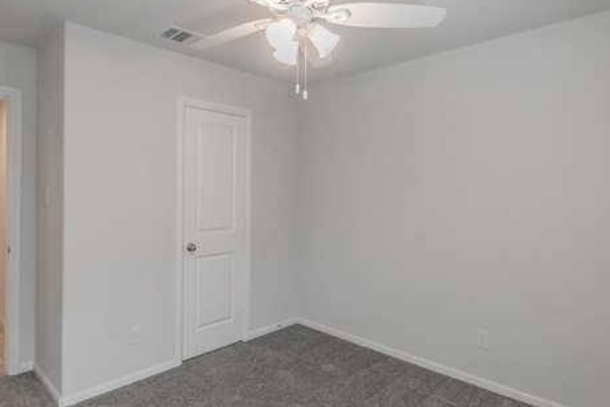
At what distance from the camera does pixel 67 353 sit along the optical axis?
2.50 m

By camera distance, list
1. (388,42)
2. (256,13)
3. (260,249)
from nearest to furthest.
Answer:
(256,13) → (388,42) → (260,249)

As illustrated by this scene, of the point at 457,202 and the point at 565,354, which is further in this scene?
the point at 457,202

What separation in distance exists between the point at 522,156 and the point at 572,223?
0.52m

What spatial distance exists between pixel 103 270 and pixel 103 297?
7.5 inches

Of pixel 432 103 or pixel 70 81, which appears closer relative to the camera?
pixel 70 81

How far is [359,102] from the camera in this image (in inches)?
142

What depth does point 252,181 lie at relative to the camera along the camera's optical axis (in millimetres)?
3674

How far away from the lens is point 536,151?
8.74 feet

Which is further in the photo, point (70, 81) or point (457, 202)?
point (457, 202)

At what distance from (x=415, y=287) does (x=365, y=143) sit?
130cm

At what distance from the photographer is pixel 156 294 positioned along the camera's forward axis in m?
2.97

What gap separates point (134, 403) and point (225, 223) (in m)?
1.51

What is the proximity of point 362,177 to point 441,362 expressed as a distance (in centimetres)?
162

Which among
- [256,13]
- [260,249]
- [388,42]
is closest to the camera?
[256,13]

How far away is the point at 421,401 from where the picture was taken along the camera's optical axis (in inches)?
106

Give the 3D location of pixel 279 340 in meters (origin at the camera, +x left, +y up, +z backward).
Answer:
(0.24, -1.26, -3.67)

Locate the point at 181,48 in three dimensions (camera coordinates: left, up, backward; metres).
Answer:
(0.92, 1.15, -2.93)

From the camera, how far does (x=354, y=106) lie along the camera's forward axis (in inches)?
143

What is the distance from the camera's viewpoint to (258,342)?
3.60m

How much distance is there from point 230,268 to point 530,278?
90.8 inches

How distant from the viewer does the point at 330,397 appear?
8.86 feet

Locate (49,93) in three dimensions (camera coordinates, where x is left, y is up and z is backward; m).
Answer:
(1.76, 0.76, -2.67)
